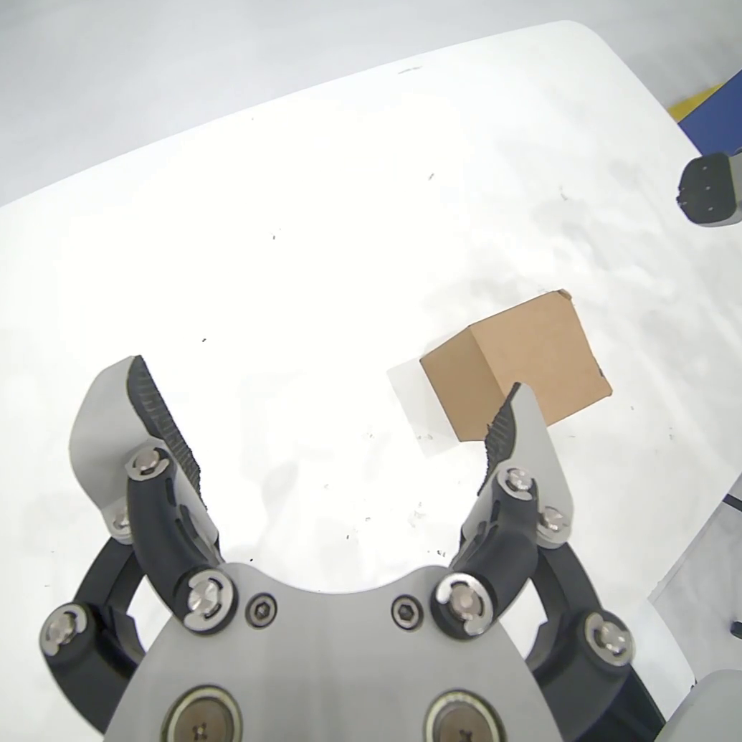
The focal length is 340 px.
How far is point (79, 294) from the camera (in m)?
0.259
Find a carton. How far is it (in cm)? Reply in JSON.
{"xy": [522, 365], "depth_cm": 21.7}
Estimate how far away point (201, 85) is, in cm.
112.6
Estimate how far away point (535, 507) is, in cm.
8.2
